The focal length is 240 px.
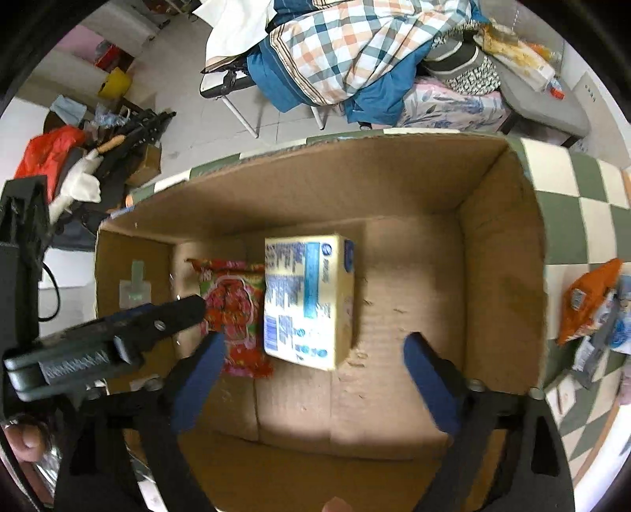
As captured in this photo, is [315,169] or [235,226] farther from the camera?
[235,226]

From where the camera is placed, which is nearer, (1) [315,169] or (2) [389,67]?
(1) [315,169]

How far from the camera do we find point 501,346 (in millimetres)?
107

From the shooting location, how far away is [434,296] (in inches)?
7.08

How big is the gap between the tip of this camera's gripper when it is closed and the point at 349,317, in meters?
0.057

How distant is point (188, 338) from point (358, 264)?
0.686 ft

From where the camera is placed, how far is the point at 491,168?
10.1 centimetres

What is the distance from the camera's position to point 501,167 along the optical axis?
9.0cm

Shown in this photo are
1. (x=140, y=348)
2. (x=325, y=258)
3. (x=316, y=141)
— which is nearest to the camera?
(x=140, y=348)

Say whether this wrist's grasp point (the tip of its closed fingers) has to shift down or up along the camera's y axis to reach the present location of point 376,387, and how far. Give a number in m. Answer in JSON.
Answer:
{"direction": "down", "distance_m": 0.068}

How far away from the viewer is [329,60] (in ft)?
1.541

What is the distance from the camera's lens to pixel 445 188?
0.448 ft

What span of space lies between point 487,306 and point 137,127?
1817 millimetres

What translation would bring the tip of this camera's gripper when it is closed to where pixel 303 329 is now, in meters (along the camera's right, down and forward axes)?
(-0.008, 0.006, 0.033)

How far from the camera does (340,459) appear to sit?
0.187m

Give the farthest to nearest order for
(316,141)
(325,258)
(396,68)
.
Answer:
1. (396,68)
2. (325,258)
3. (316,141)

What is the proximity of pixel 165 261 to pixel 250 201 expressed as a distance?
0.175 meters

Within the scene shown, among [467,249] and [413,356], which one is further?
[467,249]

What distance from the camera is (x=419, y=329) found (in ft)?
0.597

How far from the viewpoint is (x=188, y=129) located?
48.13 inches

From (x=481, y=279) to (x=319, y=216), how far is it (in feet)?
0.440

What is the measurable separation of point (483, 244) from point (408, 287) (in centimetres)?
7.2

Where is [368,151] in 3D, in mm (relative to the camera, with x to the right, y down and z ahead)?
(26, -55, 104)

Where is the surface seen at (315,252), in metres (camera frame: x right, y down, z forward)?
(0.001, -0.010, 0.160)

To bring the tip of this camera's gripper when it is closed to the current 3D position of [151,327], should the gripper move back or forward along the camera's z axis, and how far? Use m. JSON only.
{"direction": "back", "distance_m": 0.030}

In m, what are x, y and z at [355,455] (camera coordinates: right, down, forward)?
(0.042, 0.188, 0.187)

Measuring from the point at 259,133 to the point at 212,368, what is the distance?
4.015 feet
